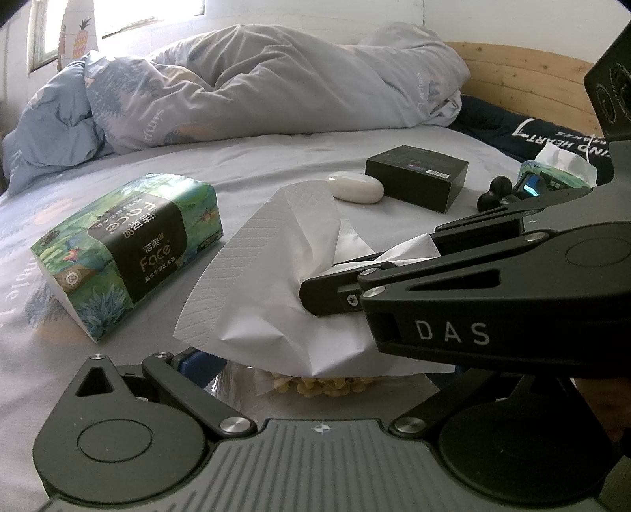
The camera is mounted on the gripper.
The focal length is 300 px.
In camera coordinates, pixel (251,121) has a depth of 49.5 centimeters.
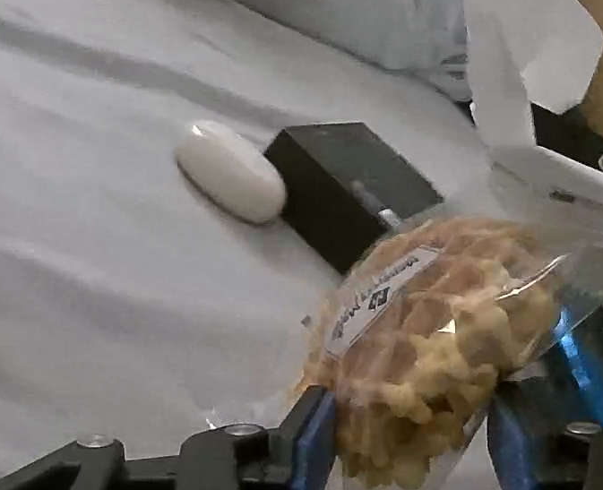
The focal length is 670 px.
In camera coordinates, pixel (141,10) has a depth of 41.3 centimeters.
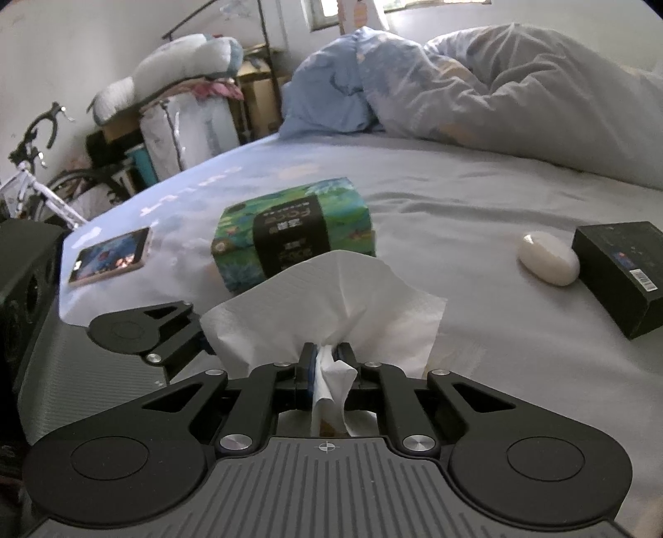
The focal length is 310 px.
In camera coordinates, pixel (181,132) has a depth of 102.3 centimeters.
